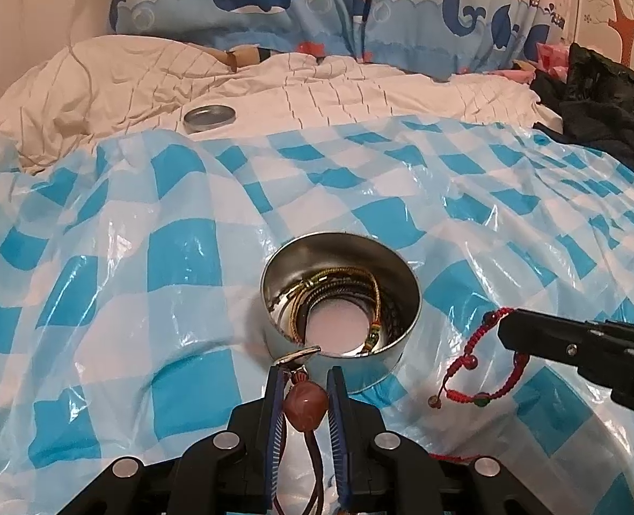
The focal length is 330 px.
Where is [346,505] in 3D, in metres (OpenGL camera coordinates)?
(0.008, -0.056, -0.061)

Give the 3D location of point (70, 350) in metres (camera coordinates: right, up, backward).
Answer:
(-0.166, -0.058, -0.170)

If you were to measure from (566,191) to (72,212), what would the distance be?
0.675 meters

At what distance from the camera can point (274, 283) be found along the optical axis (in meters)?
0.217

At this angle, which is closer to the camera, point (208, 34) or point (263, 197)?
point (263, 197)

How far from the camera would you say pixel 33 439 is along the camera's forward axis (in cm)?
13.0

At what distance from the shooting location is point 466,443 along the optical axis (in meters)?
0.161

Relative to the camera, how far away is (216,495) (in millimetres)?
55

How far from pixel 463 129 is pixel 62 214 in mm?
618

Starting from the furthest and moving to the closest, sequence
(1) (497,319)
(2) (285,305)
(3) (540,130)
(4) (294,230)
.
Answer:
(3) (540,130), (4) (294,230), (2) (285,305), (1) (497,319)

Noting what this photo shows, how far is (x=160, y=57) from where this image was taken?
28.70 inches

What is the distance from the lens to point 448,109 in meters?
0.707

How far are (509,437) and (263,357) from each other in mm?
168

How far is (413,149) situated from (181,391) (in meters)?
0.395

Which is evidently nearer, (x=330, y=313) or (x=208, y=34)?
(x=330, y=313)

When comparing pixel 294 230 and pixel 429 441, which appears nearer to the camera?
pixel 429 441

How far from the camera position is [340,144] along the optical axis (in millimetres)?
479

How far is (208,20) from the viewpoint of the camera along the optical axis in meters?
0.758

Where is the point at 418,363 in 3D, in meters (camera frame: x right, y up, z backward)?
(0.069, -0.069, -0.205)

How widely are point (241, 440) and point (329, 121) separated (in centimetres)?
59.1

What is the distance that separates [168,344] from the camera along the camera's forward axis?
184 millimetres

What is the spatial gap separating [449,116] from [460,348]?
0.667m

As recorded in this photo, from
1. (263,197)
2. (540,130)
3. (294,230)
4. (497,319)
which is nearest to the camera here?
(497,319)
